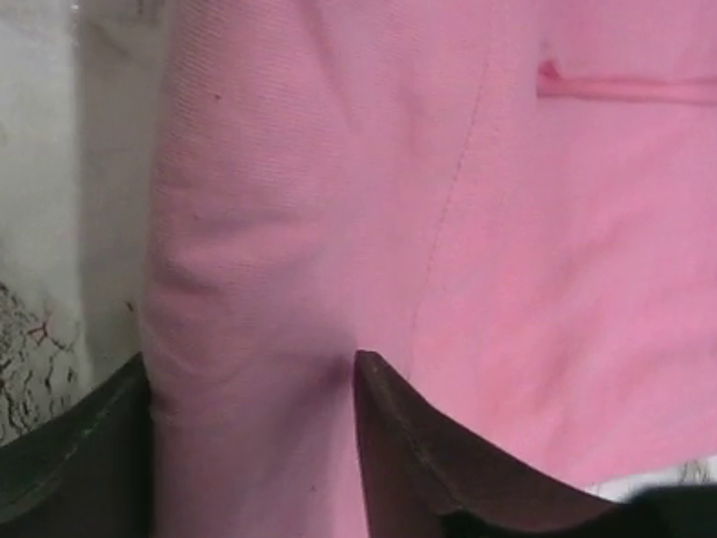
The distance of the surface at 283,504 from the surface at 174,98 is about 8.8 centimetres.
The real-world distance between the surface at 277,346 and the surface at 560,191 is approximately 9.1 centimetres.
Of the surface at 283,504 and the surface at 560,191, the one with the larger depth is the surface at 560,191.
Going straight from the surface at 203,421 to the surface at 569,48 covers 12.8 centimetres.
